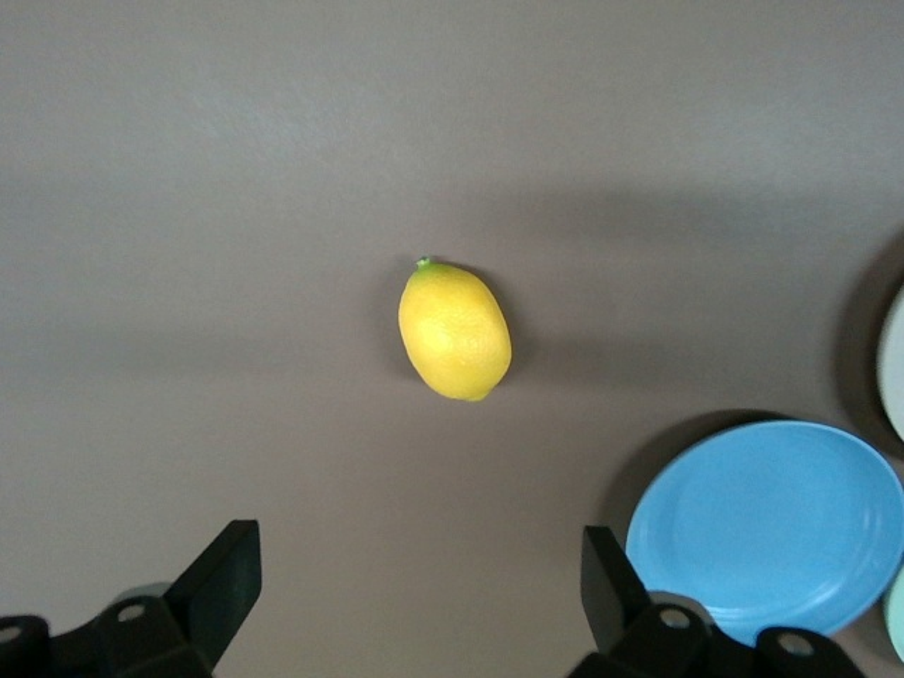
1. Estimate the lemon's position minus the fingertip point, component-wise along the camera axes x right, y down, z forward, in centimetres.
[0.9, -7.2, 15.1]
